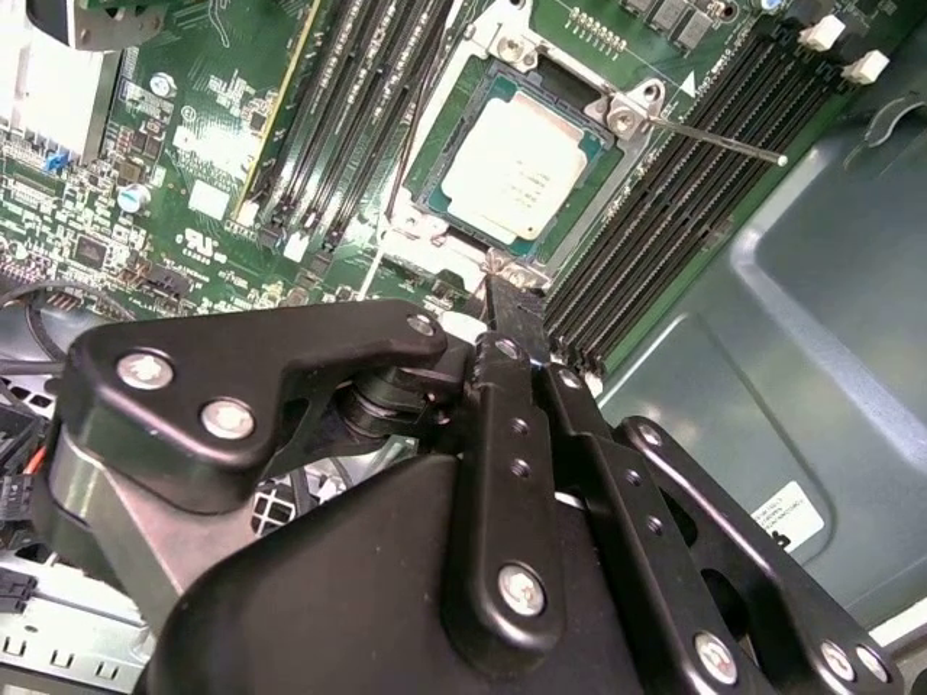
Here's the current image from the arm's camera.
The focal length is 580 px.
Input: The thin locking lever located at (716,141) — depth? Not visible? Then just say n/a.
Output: 6.3 inches.
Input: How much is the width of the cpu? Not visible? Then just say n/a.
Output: 1.7 inches.
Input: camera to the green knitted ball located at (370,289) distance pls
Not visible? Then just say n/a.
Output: n/a
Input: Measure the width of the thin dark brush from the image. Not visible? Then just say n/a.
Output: n/a
